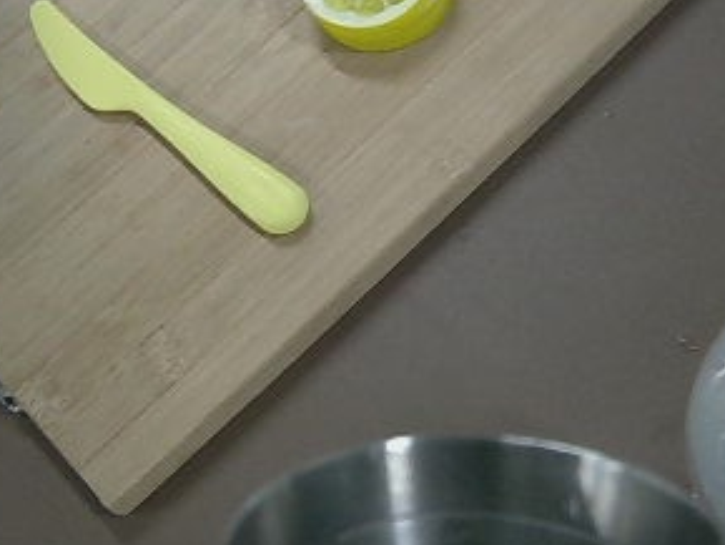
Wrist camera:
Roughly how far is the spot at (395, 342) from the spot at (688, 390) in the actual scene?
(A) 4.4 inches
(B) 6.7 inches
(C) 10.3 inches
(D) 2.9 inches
(A)
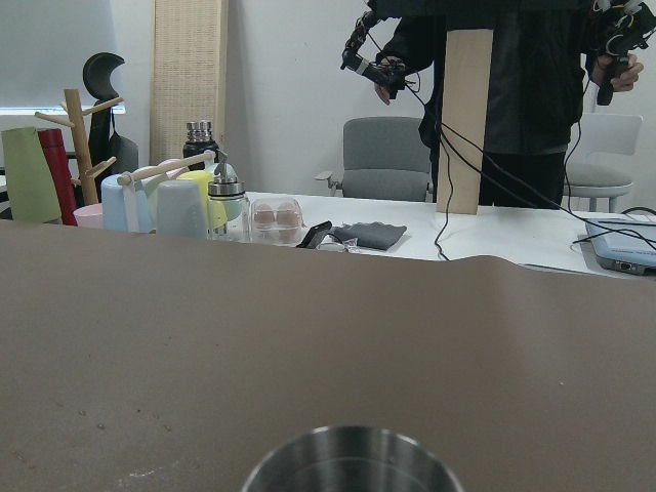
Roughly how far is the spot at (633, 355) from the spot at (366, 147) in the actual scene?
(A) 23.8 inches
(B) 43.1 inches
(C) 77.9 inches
(C)
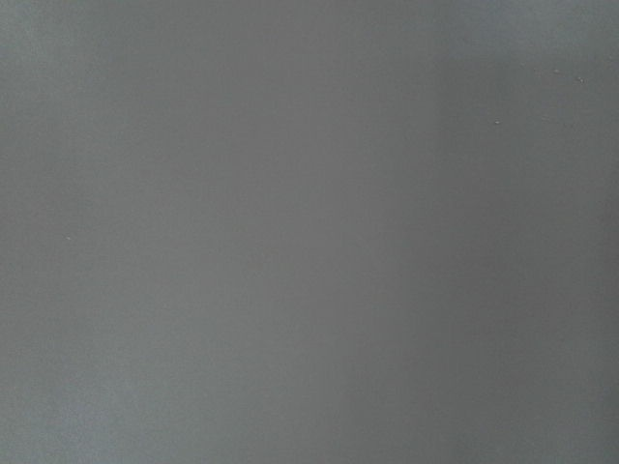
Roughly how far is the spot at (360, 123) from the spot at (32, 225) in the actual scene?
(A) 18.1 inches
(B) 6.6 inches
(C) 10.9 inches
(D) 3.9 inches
(C)
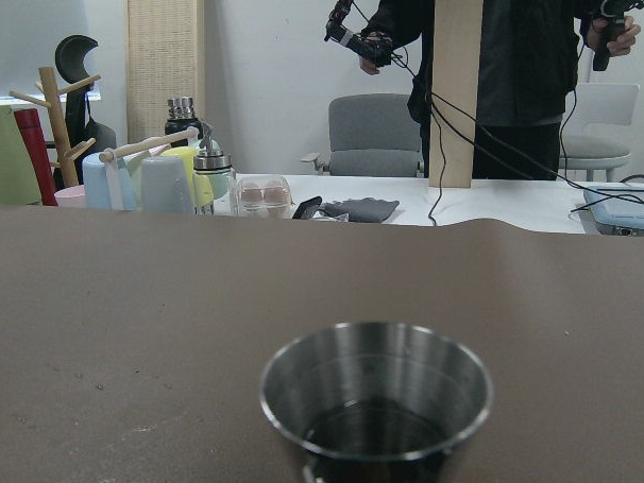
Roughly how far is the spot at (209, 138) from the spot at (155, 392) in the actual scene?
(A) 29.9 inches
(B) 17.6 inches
(B)
